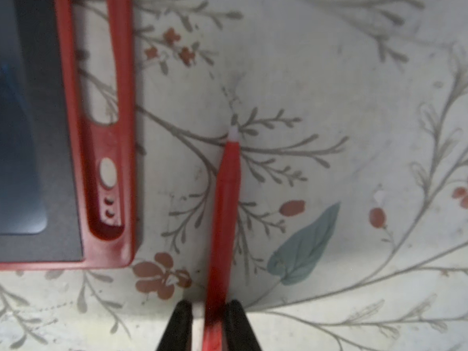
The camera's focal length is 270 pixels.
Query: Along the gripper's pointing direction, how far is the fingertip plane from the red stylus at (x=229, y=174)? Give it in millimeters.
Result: Something like 6 mm.
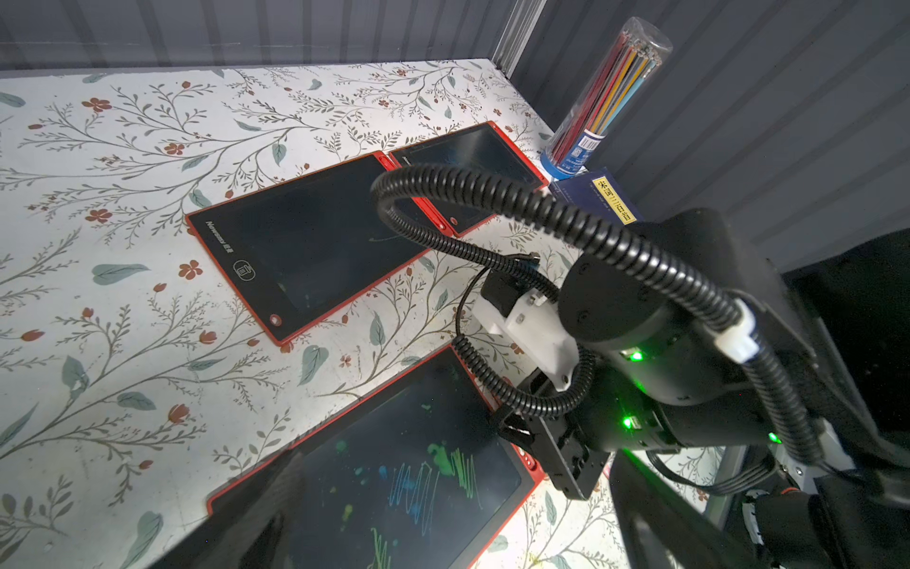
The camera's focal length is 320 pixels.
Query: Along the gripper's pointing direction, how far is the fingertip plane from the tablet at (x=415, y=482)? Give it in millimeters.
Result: Something like 96 mm.
